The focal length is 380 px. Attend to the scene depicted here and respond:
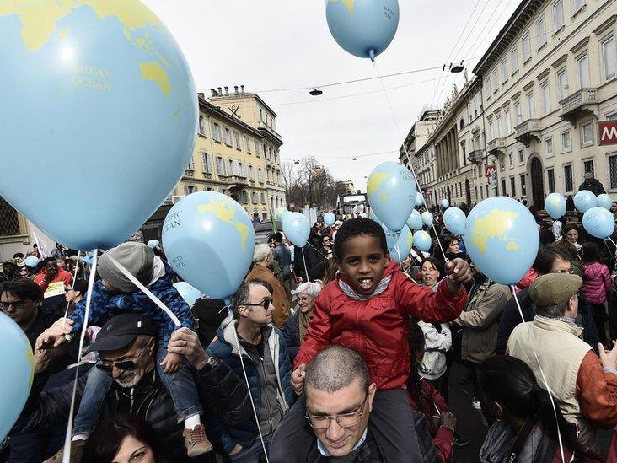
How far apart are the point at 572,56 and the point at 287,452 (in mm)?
25005

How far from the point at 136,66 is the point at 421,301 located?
1.55 metres

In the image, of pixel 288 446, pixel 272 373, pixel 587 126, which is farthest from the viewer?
pixel 587 126

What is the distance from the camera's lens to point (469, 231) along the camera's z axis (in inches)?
86.5

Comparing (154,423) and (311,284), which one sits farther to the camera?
(311,284)

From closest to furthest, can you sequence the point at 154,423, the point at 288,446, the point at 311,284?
the point at 288,446 → the point at 154,423 → the point at 311,284

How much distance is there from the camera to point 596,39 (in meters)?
17.0

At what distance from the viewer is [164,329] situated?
2.35 m

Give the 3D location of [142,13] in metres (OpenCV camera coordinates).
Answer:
(-0.56, -0.74, 1.35)

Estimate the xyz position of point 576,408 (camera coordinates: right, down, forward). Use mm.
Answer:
(1393, 920, 1845)

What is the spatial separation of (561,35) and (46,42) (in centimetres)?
2606

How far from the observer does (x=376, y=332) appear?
199 centimetres

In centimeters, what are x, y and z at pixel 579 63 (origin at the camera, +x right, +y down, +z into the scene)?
(1440, -890, 1888)

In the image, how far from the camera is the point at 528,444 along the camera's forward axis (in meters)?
1.68

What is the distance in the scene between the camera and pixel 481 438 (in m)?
3.41

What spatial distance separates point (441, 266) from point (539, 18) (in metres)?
25.2

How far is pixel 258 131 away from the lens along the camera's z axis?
45274mm

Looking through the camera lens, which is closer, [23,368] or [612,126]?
[23,368]

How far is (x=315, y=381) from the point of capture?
1.52 metres

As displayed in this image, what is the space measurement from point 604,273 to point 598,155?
59.6 ft

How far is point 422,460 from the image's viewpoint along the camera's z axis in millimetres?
1567

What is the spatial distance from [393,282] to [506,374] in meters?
0.71

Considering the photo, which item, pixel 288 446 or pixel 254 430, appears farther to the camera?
pixel 254 430
